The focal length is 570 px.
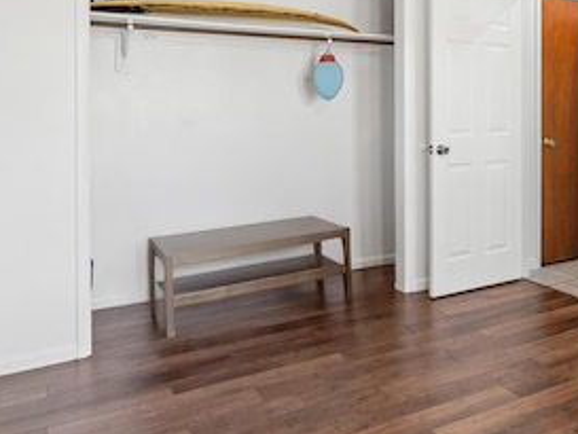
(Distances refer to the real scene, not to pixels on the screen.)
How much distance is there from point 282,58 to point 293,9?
0.37 m

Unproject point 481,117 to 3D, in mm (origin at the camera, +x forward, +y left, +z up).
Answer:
(3642, -1317, 676)

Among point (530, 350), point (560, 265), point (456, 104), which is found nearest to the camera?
point (530, 350)

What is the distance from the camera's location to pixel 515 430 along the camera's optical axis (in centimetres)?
218

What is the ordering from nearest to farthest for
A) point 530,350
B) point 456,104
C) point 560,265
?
point 530,350
point 456,104
point 560,265

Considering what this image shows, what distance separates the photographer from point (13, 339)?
2999mm

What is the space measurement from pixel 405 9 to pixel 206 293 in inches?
84.3

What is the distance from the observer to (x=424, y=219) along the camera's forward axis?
3.81 meters

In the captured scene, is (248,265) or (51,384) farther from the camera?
(248,265)

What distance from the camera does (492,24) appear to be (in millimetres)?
3578

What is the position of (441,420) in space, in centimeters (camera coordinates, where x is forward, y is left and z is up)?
(230, -62, -79)

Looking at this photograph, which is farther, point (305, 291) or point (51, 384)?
point (305, 291)

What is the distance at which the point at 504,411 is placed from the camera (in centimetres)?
232

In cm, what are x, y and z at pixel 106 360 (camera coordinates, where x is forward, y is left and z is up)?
(306, 86, -68)

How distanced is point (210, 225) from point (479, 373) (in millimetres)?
2017

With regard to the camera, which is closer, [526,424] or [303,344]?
[526,424]

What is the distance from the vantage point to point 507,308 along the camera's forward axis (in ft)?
11.3

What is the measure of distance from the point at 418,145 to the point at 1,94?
236 centimetres

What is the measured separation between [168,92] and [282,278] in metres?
1.38

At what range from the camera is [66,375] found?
2.94 meters

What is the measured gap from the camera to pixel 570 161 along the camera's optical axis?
4.34m

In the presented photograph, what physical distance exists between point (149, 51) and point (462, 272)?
2468 mm

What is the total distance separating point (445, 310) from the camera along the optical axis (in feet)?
11.4
